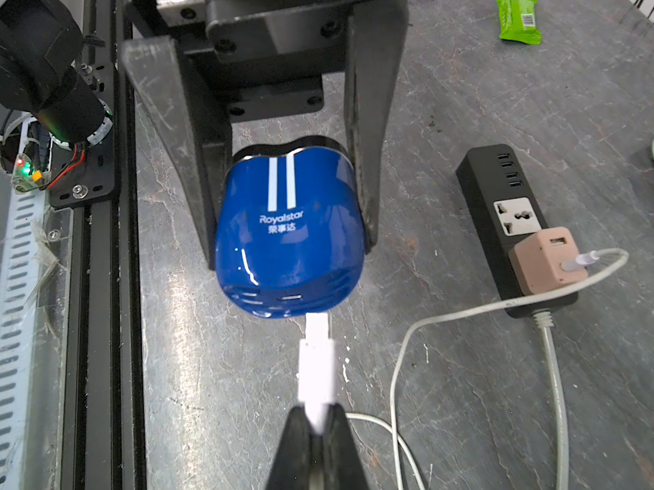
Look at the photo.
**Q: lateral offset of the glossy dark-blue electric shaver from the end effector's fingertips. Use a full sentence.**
The side offset from the fingertips to the glossy dark-blue electric shaver works out to 1.0 centimeters to the left.

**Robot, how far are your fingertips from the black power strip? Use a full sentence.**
The straight-line distance between the gripper tips and the black power strip is 28.6 centimeters.

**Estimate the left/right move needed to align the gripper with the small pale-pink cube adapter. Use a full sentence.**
In the left-right direction, the small pale-pink cube adapter is displaced from the claw by 17.0 centimeters to the right.

